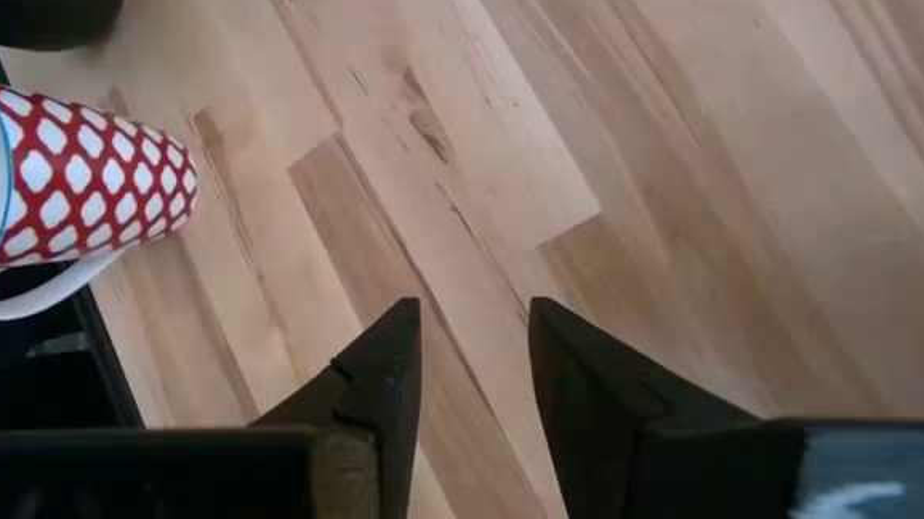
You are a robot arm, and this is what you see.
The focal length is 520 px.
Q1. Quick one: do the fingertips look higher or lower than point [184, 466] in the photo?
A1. The fingertips are higher in the photo.

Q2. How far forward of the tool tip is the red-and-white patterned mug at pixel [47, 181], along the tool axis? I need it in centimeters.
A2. The red-and-white patterned mug at pixel [47, 181]: 11.9 cm.

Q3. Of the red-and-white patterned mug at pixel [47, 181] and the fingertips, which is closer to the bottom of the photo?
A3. The fingertips are closer to the bottom edge than the red-and-white patterned mug at pixel [47, 181].

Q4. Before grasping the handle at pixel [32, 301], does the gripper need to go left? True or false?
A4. True.

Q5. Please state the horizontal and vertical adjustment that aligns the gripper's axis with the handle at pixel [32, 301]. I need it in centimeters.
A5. Go 22.2 cm to the left and 7.4 cm down.

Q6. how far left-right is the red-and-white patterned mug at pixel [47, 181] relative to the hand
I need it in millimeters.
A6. Roughly 176 mm to the left.

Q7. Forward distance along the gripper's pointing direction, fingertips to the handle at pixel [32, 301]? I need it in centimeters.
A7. Around 14.6 cm to go.

